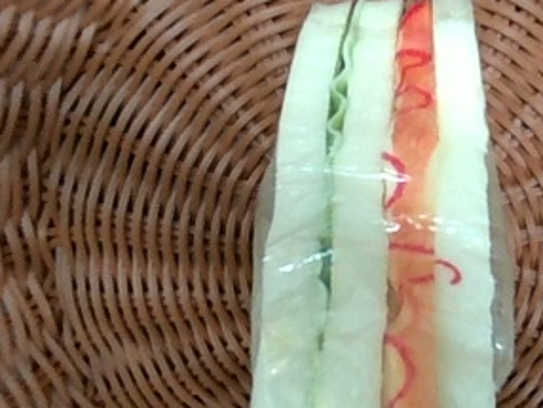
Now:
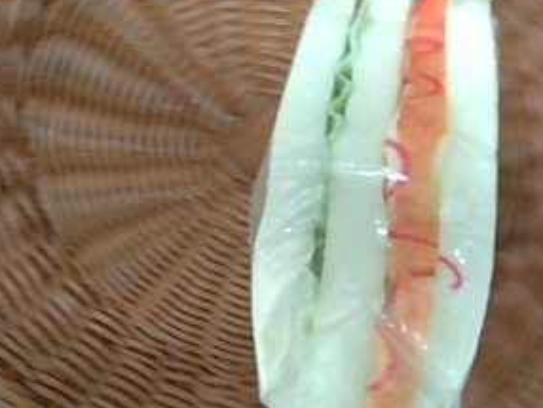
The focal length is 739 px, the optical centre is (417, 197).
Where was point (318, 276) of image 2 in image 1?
moved
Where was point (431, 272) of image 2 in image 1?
moved
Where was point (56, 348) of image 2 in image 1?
out of view
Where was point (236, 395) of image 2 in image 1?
out of view
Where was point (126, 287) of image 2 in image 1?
out of view
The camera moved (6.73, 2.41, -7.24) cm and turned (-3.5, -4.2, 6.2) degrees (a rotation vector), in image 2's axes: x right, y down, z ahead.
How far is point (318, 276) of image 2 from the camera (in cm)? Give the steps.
Match in image 1: it moved, so can't triangulate
Depth by eye ≈ 14.7 cm
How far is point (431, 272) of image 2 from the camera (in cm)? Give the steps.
Match in image 1: it moved, so can't triangulate
Depth by eye ≈ 14.7 cm
